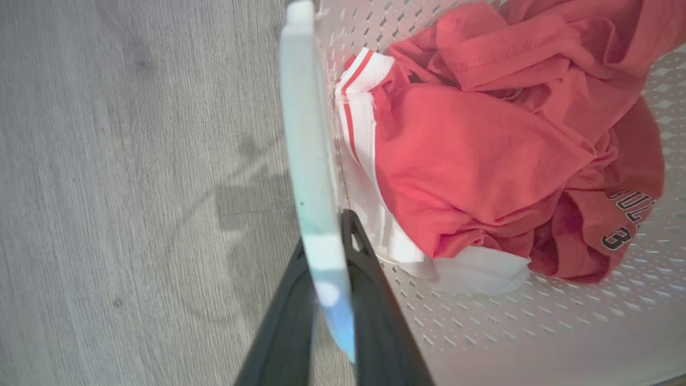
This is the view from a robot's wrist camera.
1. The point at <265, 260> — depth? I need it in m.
about 0.284 meters
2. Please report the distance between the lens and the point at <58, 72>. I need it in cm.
about 26.0 centimeters
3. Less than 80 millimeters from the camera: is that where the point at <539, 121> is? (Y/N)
N
